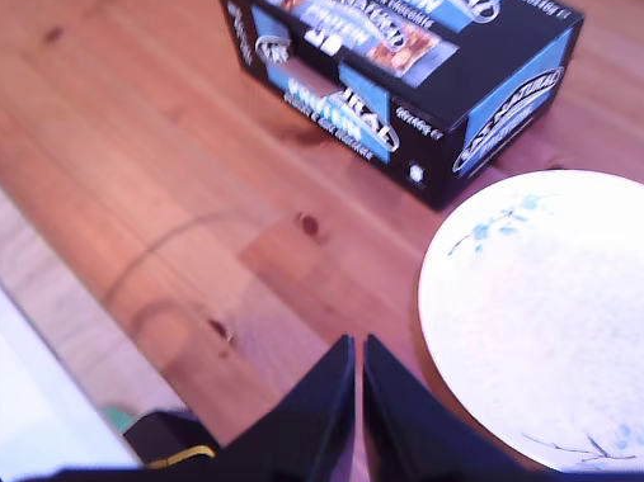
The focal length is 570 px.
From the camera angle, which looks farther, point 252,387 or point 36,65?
point 36,65

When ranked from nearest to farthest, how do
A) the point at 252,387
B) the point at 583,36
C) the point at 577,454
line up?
the point at 577,454
the point at 252,387
the point at 583,36

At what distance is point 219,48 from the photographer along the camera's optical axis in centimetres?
52.5

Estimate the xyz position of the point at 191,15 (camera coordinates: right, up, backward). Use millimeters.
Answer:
(-124, 215, -554)

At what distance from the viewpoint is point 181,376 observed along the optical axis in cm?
36.8

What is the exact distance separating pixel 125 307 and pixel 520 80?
0.300 metres

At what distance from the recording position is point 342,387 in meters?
0.104

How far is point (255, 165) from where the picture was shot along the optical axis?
0.450 meters

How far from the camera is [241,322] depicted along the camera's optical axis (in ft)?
1.255

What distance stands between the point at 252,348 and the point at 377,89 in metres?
0.184

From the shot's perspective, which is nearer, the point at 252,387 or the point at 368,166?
the point at 252,387

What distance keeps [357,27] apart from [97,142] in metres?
0.236

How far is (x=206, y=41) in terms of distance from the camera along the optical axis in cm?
53.2

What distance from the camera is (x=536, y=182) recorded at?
373mm

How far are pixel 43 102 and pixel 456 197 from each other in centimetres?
36.3

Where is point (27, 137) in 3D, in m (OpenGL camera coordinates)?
(-0.244, 0.086, -0.490)

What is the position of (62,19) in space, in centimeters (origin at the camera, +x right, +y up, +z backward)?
(-25.0, 21.5, -56.9)

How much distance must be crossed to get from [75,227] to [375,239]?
0.222m

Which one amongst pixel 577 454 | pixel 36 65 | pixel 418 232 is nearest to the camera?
pixel 577 454

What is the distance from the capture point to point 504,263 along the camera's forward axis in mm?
374

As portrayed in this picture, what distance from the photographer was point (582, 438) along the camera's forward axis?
31.4 centimetres

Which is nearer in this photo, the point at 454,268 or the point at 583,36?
the point at 454,268

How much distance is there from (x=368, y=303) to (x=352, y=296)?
0.041 feet
